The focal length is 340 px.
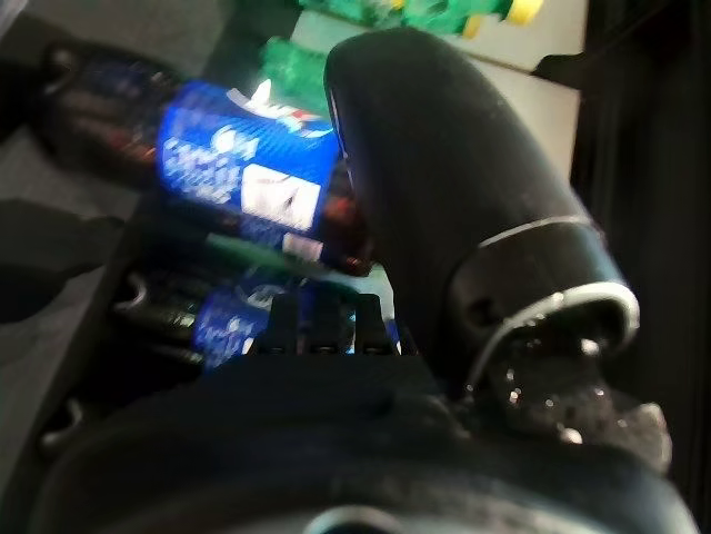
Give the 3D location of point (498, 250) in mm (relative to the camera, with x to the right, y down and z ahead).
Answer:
(38, -3, 85)

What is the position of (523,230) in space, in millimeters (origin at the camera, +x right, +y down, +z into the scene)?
(44, -8, 86)

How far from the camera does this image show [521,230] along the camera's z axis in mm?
86

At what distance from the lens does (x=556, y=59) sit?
452mm

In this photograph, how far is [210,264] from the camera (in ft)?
0.85

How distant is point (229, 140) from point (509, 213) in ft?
0.37

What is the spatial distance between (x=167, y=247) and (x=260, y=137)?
16.1 cm

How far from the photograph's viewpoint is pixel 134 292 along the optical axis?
0.24 metres

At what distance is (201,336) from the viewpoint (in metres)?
0.24

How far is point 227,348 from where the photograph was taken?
0.24 m

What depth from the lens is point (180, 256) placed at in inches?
10.12

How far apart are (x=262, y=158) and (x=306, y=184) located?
2.1 centimetres

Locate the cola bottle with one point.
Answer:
(250, 174)

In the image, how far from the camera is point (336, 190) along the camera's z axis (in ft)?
0.46

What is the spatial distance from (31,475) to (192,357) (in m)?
0.12
